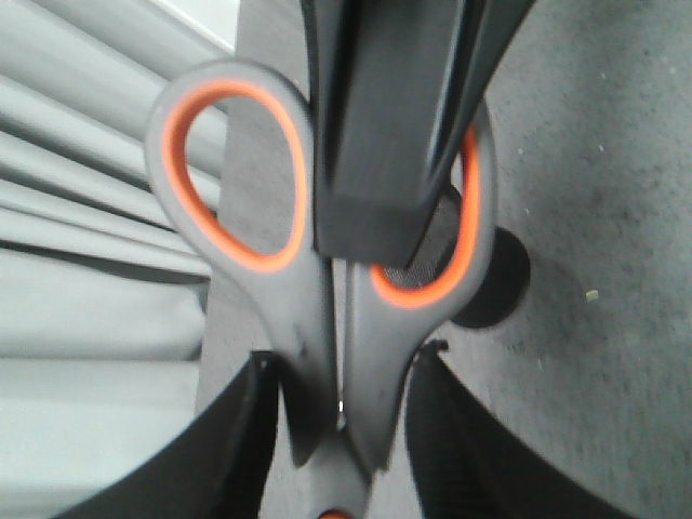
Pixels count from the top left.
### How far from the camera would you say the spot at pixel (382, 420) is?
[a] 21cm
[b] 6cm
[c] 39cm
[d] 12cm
d

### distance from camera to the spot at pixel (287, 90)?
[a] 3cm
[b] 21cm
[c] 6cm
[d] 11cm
d

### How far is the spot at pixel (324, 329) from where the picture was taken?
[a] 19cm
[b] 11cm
b

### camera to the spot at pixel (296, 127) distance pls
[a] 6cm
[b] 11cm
b

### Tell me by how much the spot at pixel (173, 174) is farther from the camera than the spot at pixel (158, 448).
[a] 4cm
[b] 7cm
a

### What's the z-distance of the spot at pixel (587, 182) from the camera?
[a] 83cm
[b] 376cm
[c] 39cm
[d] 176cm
c

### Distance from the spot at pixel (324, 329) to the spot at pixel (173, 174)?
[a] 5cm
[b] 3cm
a

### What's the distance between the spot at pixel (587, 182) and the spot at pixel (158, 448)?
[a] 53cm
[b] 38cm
b

